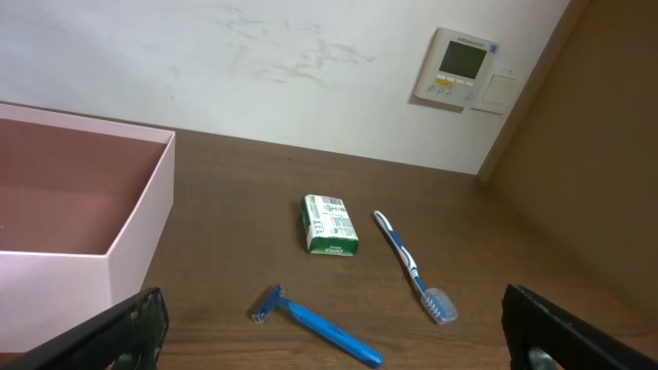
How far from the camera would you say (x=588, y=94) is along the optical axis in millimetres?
575

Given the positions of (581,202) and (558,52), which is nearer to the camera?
(581,202)

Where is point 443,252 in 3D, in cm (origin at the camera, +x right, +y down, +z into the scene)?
(16.2, 9.4, 45.9)

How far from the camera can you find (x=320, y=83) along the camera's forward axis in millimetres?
593

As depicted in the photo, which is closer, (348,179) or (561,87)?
(348,179)

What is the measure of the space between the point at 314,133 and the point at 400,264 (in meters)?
0.32

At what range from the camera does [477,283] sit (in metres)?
0.42

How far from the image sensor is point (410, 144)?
0.70 meters

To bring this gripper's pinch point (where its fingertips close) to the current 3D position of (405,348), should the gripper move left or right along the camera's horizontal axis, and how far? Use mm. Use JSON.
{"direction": "right", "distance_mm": 73}

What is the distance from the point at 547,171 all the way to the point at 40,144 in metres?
0.77

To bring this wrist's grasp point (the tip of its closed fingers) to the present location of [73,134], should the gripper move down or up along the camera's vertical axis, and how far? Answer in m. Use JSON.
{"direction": "up", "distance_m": 0.085}

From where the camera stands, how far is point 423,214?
54.0 centimetres

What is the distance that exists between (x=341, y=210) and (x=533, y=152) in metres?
0.47

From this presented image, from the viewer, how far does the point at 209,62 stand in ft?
1.76

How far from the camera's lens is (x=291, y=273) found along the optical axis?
1.142ft

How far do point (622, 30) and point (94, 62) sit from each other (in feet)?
2.75

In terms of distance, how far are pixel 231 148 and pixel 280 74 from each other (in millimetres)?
151

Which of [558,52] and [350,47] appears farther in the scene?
[558,52]

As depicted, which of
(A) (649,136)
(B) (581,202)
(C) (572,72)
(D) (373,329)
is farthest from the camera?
(C) (572,72)

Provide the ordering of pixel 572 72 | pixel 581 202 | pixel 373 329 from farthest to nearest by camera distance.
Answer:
pixel 572 72, pixel 581 202, pixel 373 329

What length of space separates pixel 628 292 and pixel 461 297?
0.30 m

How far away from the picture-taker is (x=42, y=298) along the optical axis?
0.645 feet

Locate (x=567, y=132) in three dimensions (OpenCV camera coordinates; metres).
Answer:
(0.440, -0.095, 0.603)

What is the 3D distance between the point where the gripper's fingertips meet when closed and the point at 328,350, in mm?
214

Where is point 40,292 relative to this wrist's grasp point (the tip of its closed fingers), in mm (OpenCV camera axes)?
(-167, 29, 99)

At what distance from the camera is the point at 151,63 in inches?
20.53

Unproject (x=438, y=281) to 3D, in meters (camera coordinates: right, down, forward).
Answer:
(0.136, 0.117, 0.402)
